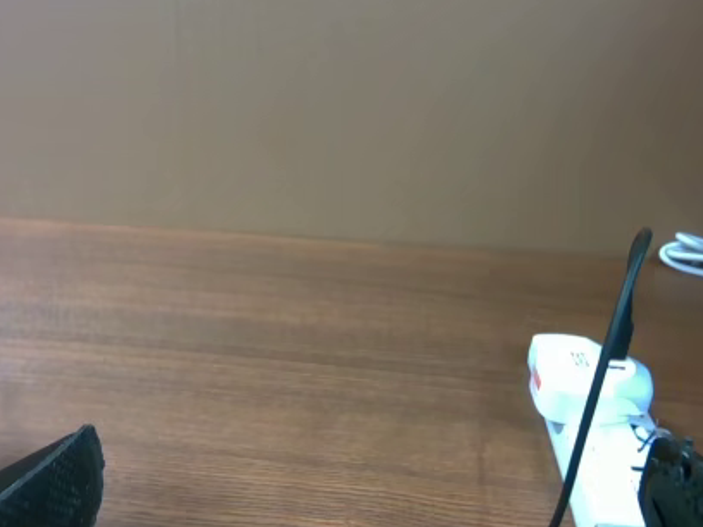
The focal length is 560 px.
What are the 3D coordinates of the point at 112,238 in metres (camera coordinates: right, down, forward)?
(-0.262, -0.028, 0.623)

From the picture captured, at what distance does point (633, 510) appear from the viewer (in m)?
0.28

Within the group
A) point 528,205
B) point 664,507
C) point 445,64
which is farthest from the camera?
point 528,205

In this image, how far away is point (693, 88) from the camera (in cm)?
54.4

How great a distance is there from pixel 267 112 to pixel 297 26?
9.2 cm

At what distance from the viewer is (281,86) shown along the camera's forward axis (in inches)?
22.68

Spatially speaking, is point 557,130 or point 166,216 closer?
point 557,130

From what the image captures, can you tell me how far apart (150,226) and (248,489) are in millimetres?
416

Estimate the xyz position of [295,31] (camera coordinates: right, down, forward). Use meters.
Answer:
(-0.055, -0.229, 0.551)

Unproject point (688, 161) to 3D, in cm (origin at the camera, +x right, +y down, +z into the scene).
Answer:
(35.8, -10.9, 57.5)

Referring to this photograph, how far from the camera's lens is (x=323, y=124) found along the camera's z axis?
59.0 centimetres

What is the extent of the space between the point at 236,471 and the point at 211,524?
0.124ft

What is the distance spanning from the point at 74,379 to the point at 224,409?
4.47 inches

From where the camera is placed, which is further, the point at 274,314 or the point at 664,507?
the point at 274,314

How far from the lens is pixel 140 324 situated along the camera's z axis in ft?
1.54

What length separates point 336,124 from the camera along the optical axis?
589 millimetres

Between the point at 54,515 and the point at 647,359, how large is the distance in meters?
0.47

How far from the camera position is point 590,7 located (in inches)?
20.46

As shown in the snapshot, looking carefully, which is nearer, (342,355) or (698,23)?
(342,355)

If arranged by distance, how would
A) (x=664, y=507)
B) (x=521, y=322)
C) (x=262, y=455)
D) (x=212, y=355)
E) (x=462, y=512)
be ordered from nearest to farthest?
(x=664, y=507)
(x=462, y=512)
(x=262, y=455)
(x=212, y=355)
(x=521, y=322)

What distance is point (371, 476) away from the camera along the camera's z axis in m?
0.33

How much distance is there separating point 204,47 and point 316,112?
128mm

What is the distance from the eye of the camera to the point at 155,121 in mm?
602
